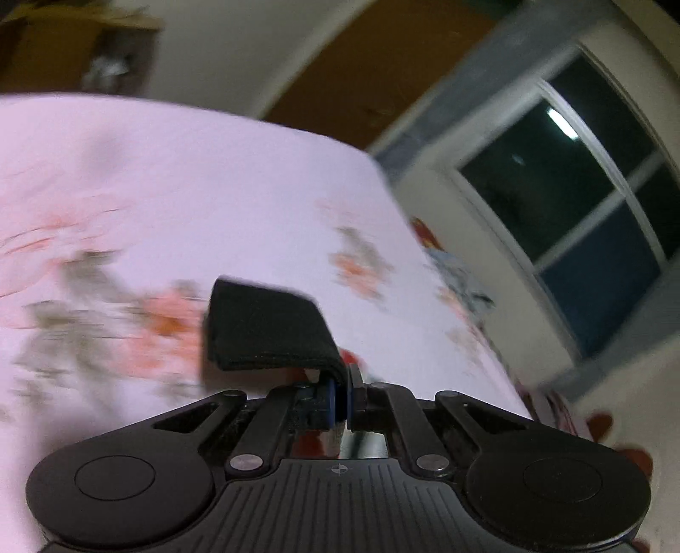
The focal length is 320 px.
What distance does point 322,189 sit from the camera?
0.334 meters

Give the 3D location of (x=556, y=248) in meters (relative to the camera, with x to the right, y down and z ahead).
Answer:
(1.349, -0.287, 1.636)

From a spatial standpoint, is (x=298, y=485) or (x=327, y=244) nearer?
(x=298, y=485)

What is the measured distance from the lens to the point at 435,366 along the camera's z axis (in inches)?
12.22

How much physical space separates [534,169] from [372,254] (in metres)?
1.836

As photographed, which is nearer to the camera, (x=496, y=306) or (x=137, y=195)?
(x=137, y=195)

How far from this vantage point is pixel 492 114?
153.5 cm

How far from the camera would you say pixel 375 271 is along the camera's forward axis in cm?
32.9

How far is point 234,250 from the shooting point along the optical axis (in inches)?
7.37

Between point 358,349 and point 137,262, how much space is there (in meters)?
0.158

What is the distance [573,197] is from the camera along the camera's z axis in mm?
1505

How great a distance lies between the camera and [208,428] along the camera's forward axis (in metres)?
0.072

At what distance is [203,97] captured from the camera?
1.690 meters

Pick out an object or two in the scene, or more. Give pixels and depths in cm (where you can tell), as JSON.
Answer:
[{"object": "black knit cuff", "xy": [266, 330]}, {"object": "floral bedspread", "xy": [179, 179], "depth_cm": 18.0}]

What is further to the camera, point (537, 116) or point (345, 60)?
point (345, 60)

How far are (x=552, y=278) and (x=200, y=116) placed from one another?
2070 mm

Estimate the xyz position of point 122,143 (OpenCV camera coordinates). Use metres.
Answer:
(-0.141, -0.097, 0.152)

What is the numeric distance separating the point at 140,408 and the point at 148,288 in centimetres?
5.8
